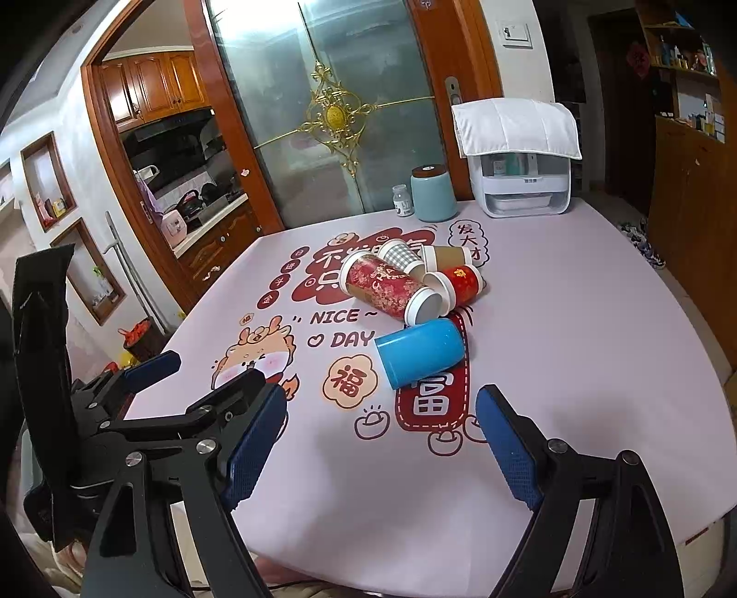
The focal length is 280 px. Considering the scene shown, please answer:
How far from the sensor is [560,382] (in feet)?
0.995

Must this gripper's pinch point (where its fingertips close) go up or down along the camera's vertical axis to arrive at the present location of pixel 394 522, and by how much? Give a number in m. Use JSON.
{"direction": "down", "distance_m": 0.180}

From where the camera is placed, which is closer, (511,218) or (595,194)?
(511,218)

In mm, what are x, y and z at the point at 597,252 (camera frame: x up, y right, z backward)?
(136, 465, -464)

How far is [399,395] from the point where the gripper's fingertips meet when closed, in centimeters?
23.9

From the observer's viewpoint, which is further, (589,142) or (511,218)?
(589,142)

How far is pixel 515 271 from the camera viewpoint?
1.587ft

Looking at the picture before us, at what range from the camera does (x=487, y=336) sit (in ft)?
1.285

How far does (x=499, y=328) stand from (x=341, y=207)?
72.4cm

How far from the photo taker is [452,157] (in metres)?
0.717

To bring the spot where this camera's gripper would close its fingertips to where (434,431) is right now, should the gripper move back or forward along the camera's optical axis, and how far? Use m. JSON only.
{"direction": "forward", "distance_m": 0.179}

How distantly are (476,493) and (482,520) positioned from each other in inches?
1.28

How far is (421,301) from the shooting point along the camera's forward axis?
390 millimetres

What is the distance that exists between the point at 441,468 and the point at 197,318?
0.705 m

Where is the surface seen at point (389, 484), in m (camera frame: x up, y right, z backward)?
(-0.186, 0.010, -0.272)

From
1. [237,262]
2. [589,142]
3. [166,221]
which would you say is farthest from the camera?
[589,142]

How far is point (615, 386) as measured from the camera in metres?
0.268

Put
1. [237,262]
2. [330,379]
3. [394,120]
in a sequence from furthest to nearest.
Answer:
[237,262] → [394,120] → [330,379]

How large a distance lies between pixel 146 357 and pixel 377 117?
160.8 cm

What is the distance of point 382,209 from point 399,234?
26.2cm

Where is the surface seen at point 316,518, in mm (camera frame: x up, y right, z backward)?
(-229, -72, -253)

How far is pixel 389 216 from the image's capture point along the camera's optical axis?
0.799 meters

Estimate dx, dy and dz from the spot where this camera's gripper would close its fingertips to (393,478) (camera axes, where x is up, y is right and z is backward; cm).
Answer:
(-14.4, 1.3, -14.8)

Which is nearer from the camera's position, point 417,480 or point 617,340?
point 417,480

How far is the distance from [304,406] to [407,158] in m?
0.751

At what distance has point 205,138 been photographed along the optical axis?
182.8 cm

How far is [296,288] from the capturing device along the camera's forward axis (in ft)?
2.038
